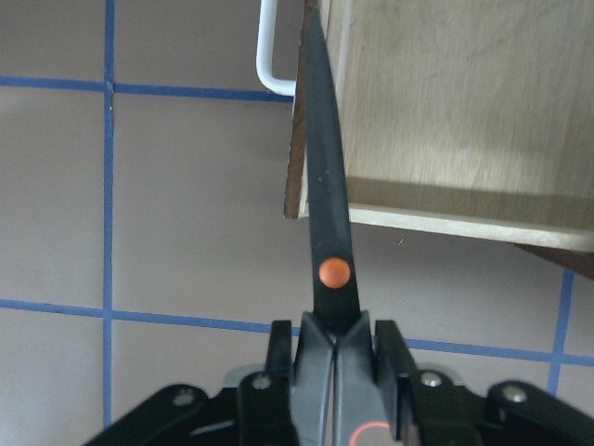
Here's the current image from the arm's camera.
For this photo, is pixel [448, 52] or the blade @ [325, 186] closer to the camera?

the blade @ [325, 186]

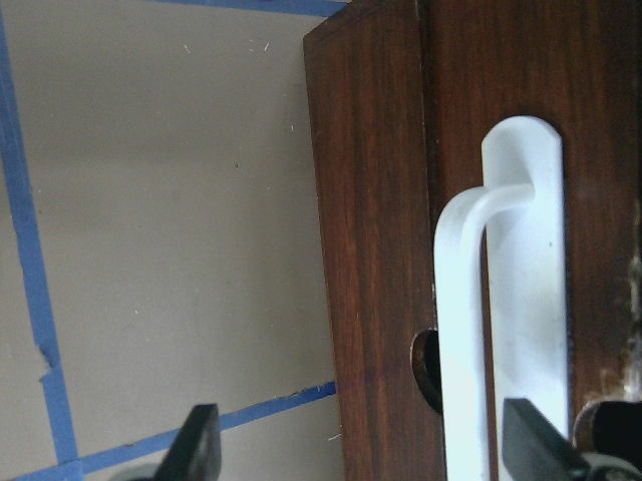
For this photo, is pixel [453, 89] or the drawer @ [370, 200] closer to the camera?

pixel [453, 89]

